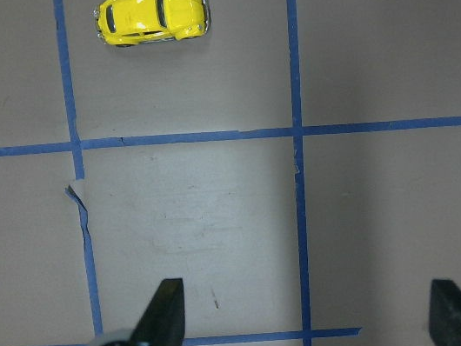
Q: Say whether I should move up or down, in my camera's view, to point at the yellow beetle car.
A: Up, toward the yellow beetle car.
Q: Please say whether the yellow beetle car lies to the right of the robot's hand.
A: Nope
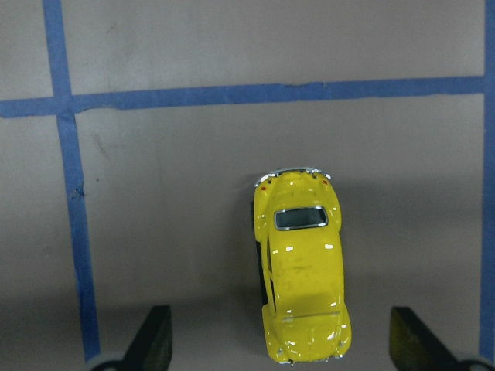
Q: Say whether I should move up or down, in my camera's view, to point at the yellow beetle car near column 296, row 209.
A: Up, toward the yellow beetle car.
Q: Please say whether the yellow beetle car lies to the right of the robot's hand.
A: Yep
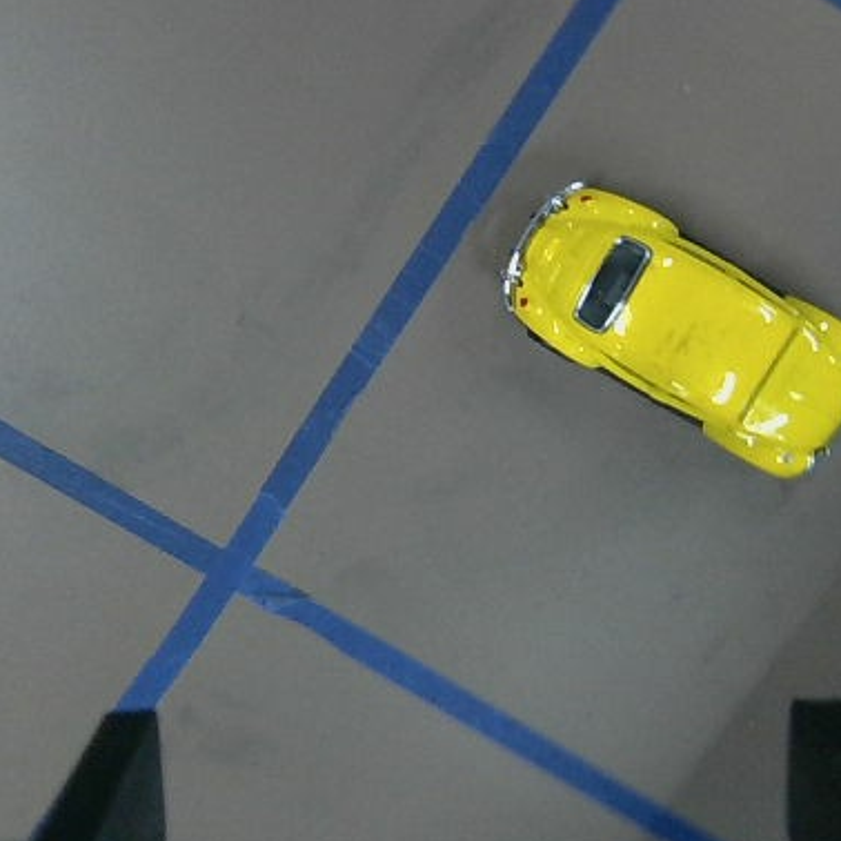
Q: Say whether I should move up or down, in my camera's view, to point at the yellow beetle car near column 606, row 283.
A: Up, toward the yellow beetle car.
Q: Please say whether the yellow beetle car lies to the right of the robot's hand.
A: Yep
